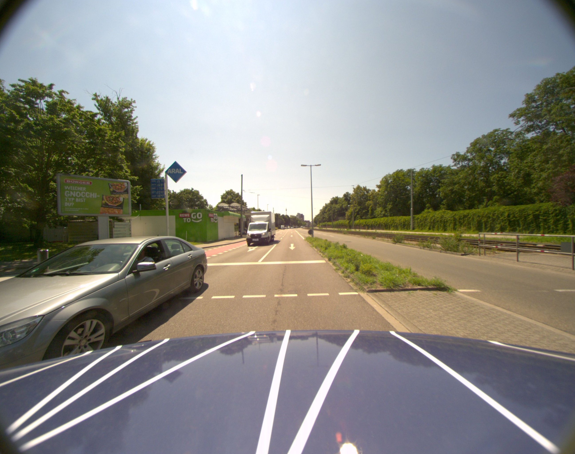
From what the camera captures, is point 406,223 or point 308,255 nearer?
point 308,255

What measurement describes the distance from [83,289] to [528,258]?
1398 centimetres

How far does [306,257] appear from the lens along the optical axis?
10.8 meters

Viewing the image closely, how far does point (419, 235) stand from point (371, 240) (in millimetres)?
9331

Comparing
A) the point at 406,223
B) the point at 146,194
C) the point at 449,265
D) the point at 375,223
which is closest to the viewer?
the point at 449,265

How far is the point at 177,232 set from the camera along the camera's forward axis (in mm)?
23095

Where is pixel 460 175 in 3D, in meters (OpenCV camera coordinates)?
(26.95, -8.07, 31.43)

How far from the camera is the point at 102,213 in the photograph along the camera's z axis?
15.2 m

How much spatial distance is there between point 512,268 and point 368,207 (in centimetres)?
6288

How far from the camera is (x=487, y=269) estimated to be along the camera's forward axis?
7020 millimetres

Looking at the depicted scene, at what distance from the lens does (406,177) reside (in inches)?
2046

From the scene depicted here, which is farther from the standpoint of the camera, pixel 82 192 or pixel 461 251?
pixel 82 192

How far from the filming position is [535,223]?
58.4ft

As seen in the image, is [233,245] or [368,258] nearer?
[368,258]

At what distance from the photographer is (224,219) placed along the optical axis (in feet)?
97.3

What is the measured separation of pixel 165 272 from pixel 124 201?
53.7 ft

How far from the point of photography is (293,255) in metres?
11.6

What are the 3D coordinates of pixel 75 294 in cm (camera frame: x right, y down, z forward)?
(-262, 83, 252)

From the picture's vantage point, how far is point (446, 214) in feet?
91.8

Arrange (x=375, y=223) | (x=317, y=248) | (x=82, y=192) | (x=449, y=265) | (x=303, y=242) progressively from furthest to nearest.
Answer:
(x=375, y=223)
(x=303, y=242)
(x=82, y=192)
(x=317, y=248)
(x=449, y=265)

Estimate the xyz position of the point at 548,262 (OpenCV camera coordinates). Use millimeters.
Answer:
(9777, 1343, 7494)

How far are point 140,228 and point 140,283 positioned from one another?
2469 cm

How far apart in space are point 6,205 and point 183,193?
54.3 metres
